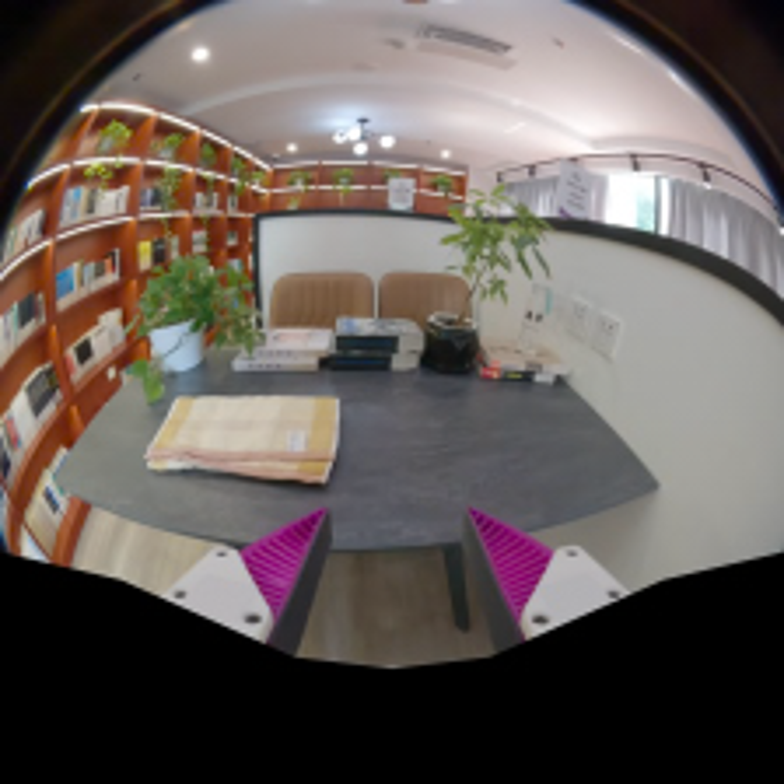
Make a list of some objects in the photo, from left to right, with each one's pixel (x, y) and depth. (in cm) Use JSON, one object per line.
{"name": "white plant pot", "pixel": [176, 348], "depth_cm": 60.6}
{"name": "green potted plant", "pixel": [183, 299], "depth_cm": 54.9}
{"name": "brown chair", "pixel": [299, 299], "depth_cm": 111.8}
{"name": "green potted plant", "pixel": [299, 180], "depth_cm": 383.2}
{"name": "green potted plant", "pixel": [344, 180], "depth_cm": 391.6}
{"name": "book", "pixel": [351, 334], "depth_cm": 68.2}
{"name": "ceiling light", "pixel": [358, 134], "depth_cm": 202.4}
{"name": "brown chair", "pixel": [400, 295], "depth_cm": 124.1}
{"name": "green potted plant", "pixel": [442, 183], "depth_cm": 399.7}
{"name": "black plant pot", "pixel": [449, 348], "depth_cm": 70.0}
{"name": "white wall socket", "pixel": [582, 309], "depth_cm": 65.6}
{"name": "white wall socket", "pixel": [607, 330], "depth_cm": 57.1}

